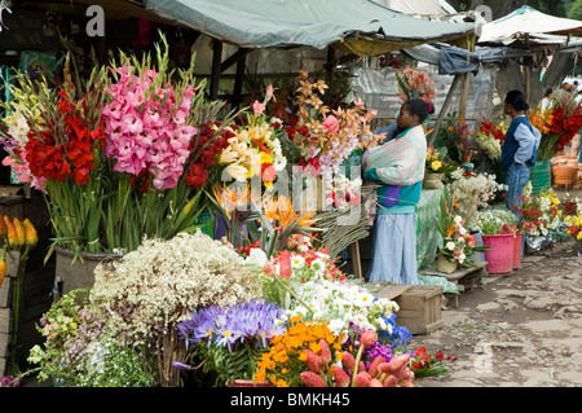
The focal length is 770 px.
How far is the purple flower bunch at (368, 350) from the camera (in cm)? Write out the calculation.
Opposite edges: (349, 323), (394, 356)
Real size ≈ 27.4 cm
Size in pixels = √((394 − 349)² + (356 − 323)²) = 56 px
Depth = focal length × real size / size in pixels = 770 × 27.4 / 56 = 376.8 cm
